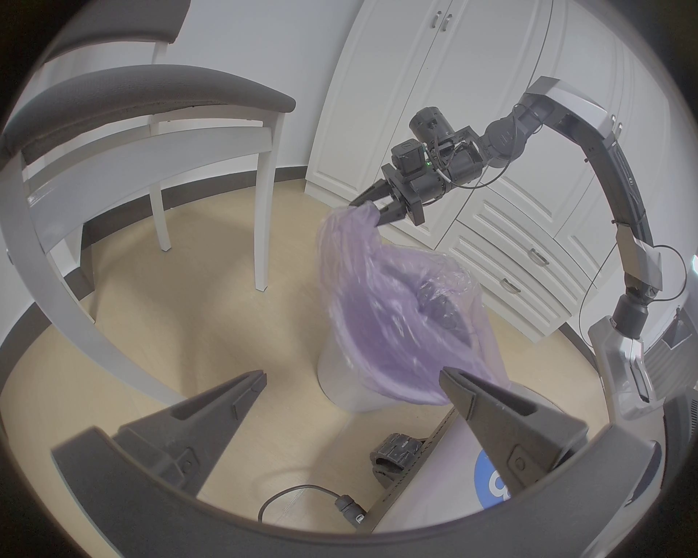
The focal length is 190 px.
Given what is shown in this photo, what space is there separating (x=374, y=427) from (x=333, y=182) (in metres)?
1.008

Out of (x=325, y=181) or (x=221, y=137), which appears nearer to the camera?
(x=221, y=137)

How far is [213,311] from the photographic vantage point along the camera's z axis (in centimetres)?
39.3

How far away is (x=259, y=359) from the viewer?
1.186 ft

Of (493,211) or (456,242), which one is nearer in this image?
(493,211)

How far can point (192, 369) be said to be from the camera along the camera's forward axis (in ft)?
0.951

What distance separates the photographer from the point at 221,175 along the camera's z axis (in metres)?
0.726

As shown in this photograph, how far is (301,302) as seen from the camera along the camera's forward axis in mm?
505

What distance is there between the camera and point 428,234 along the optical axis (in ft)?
2.642

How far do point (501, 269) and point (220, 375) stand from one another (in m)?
1.031

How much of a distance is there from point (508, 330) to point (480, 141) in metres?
0.903

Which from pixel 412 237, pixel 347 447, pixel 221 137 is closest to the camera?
pixel 221 137

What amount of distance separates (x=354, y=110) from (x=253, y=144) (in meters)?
0.760

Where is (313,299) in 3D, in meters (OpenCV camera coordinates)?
(-0.098, 0.055, 0.526)

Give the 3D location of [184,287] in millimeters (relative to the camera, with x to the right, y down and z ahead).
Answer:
(-434, 20, 402)

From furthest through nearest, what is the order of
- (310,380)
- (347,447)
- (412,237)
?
(412,237) > (310,380) > (347,447)

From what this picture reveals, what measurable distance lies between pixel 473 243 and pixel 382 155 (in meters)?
0.549

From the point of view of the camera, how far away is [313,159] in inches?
35.39

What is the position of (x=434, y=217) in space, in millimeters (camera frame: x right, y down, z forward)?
(373, -271, 752)

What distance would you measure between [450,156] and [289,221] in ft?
2.260

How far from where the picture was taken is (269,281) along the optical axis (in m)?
0.517

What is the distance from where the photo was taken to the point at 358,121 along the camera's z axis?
696 millimetres

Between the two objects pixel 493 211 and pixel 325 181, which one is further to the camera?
pixel 325 181
